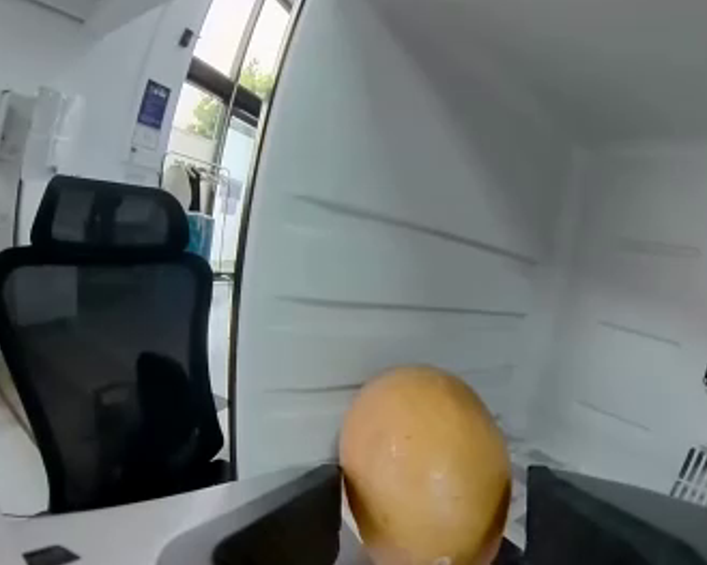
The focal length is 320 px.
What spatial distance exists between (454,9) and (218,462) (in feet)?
3.36

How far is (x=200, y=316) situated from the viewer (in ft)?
2.69

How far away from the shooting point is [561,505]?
55 mm

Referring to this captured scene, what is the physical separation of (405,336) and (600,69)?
16.7 centimetres

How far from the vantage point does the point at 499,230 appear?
0.17m

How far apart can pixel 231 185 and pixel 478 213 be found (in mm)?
4639

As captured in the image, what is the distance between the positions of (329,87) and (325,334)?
10.2 cm

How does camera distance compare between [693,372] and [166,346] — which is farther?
[166,346]

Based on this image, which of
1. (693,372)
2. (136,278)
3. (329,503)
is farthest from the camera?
(136,278)

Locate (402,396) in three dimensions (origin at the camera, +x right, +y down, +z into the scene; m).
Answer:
(0.014, 0.034, 0.093)

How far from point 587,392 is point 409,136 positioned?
7.68 inches

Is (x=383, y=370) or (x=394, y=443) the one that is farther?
(x=383, y=370)

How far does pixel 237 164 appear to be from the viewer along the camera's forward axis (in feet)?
14.38

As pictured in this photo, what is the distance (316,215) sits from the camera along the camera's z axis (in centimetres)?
13.2

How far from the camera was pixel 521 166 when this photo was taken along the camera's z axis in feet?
0.56

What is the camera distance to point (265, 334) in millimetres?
132

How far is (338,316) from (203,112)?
4453 millimetres

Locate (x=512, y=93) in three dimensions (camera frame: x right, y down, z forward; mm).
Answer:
(83, -108, 153)

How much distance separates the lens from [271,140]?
12.1 cm

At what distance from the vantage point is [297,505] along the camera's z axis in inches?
2.72

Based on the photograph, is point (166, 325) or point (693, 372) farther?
point (166, 325)

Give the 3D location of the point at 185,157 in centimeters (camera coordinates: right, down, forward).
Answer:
(-191.3, -139.0, 353.4)

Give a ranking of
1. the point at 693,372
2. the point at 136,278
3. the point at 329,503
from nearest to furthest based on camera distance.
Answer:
the point at 329,503 → the point at 693,372 → the point at 136,278
